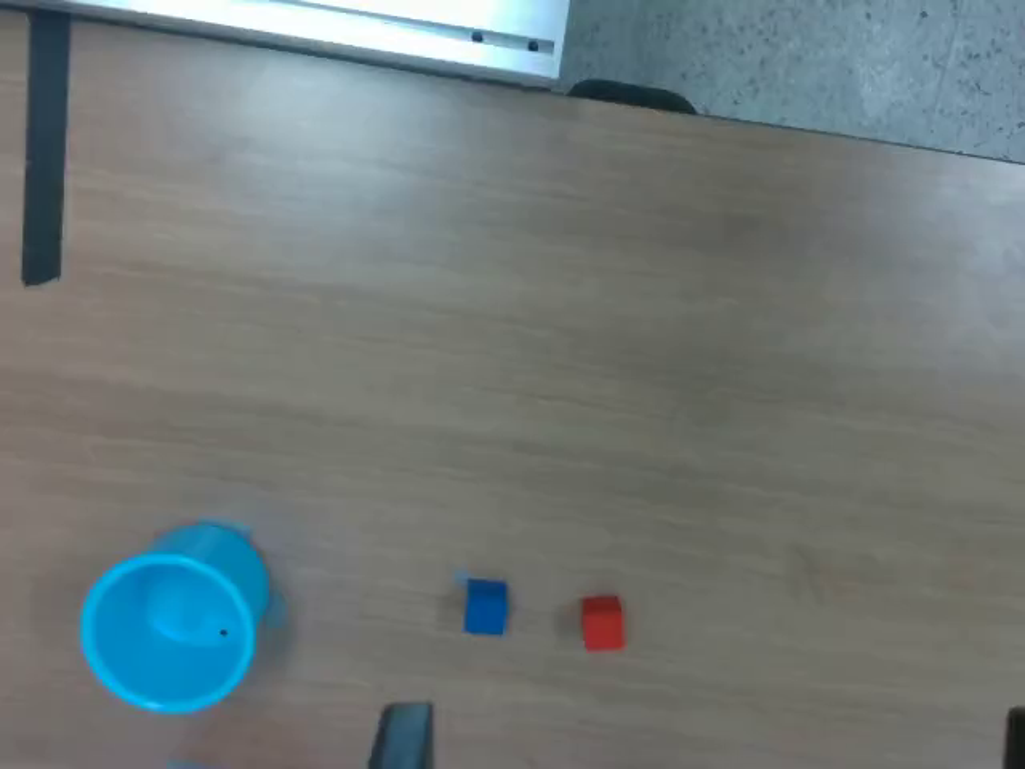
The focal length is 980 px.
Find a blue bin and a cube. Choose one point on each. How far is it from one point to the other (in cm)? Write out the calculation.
Blue bin: pixel (172, 616), depth ≈ 64.2 cm
Cube: pixel (602, 624), depth ≈ 62.3 cm
Offset in the image plane ≈ 27.9 cm
Depth offset = 64.2 - 62.3 = 1.9 cm
Distance = √(offset in the image plane² + depth offset²) = √(27.9² + 1.9²) = 28.0 cm
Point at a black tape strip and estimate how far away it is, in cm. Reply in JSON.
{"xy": [48, 28], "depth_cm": 56.4}
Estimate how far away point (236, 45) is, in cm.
56.9
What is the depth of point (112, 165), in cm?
58.3
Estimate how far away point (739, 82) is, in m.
1.23
